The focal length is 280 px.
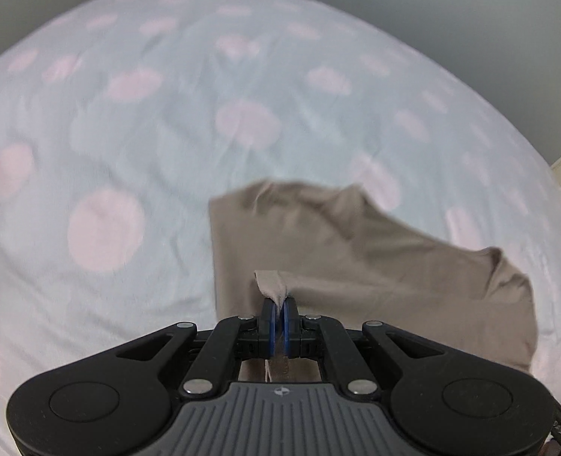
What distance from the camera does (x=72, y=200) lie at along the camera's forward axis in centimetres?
18.7

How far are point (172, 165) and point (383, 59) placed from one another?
577 mm

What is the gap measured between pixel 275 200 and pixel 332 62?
0.348 metres

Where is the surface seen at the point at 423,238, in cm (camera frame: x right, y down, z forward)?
(15.3, 1.0, 27.3)

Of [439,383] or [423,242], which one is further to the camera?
[423,242]

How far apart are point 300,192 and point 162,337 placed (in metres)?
0.180

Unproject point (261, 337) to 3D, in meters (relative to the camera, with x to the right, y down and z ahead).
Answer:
(-0.007, 0.040, 0.097)

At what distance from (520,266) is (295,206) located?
403 millimetres

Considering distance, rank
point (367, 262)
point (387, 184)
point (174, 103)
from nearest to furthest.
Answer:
point (367, 262) → point (174, 103) → point (387, 184)

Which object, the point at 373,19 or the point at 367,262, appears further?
the point at 373,19

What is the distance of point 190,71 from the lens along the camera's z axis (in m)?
0.305

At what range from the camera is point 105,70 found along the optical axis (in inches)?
10.77

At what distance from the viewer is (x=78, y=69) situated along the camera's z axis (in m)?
0.265

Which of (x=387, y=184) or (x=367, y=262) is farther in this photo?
(x=387, y=184)

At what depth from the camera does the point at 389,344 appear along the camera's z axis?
78mm

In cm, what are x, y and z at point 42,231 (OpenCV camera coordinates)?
(-19.3, 0.0, 16.6)

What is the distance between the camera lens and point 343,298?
0.672 feet

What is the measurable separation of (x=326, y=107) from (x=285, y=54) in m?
0.143

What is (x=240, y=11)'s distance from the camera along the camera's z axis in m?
0.471

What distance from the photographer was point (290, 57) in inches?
15.46

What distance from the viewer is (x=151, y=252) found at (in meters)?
0.189

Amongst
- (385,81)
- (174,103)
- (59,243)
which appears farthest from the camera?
(385,81)

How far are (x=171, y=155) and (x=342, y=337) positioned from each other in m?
0.215
